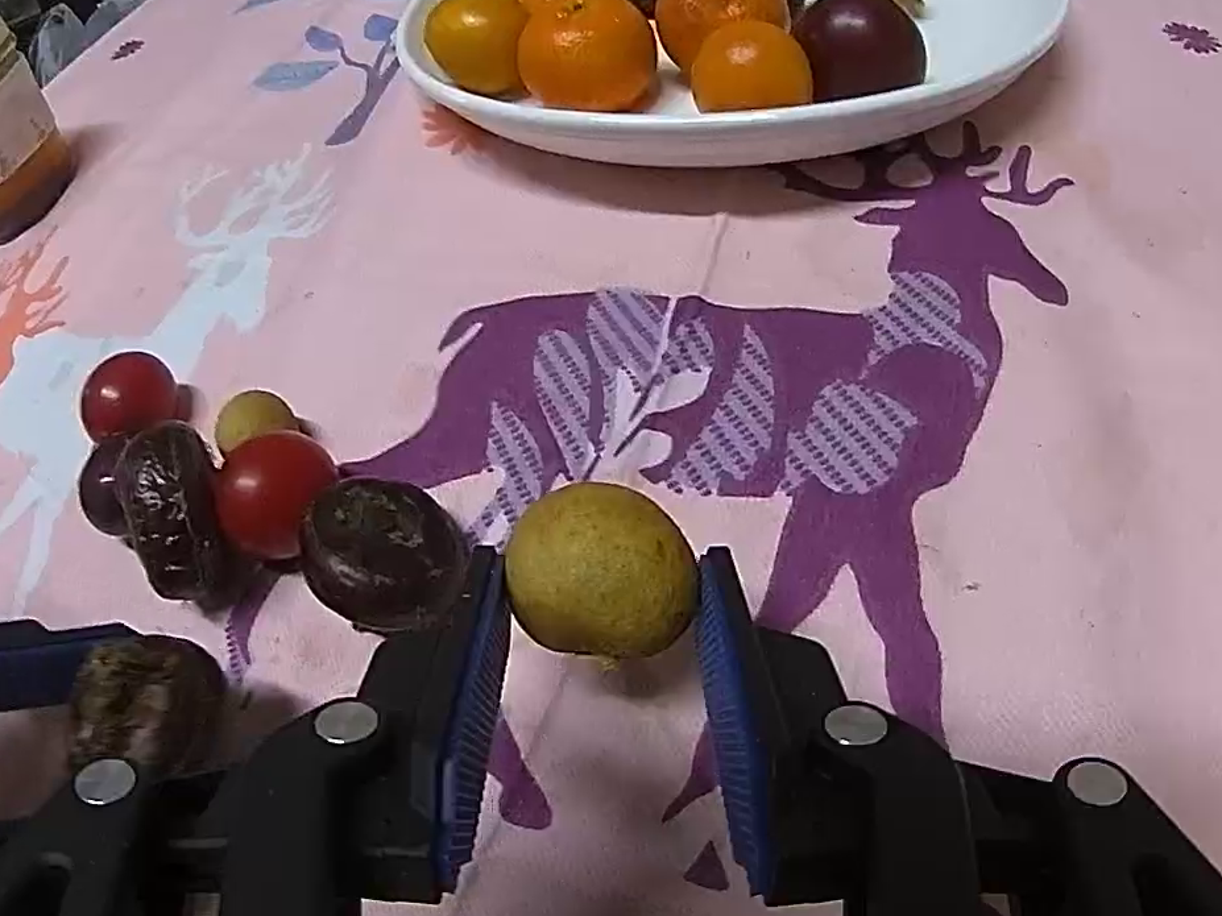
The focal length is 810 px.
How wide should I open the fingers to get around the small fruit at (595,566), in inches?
About 1.1 in
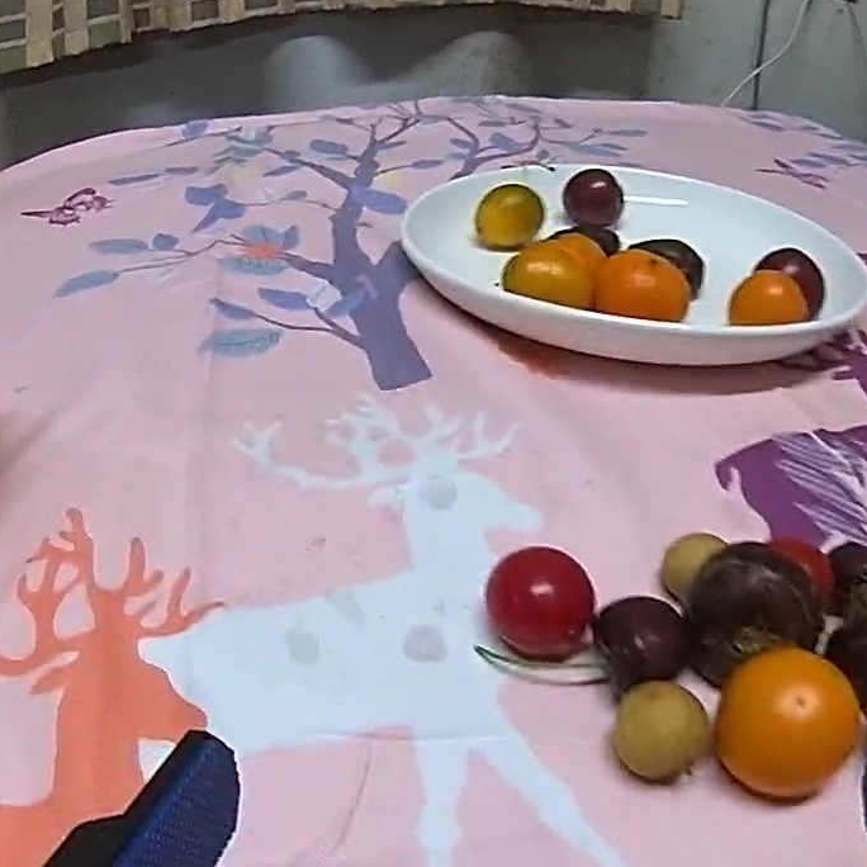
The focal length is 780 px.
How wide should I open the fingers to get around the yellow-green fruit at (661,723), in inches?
About 0.9 in
